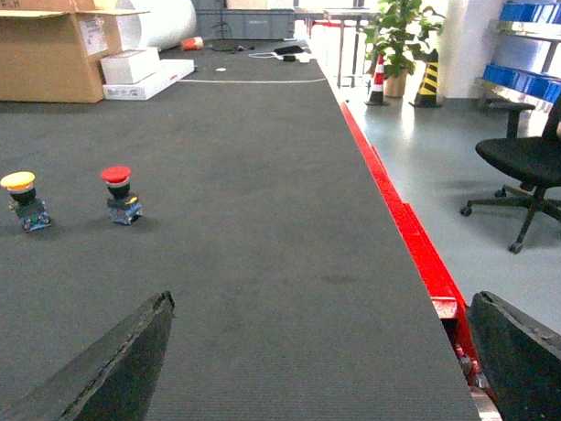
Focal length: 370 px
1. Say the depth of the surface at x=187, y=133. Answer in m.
0.923 m
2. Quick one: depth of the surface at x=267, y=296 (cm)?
41.2 cm
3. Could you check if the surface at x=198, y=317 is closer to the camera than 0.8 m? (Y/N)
Y
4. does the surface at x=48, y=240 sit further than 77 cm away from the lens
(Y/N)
N
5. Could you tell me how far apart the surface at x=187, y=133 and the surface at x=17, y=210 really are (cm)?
47.7 cm
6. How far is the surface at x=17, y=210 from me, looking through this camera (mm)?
506 mm
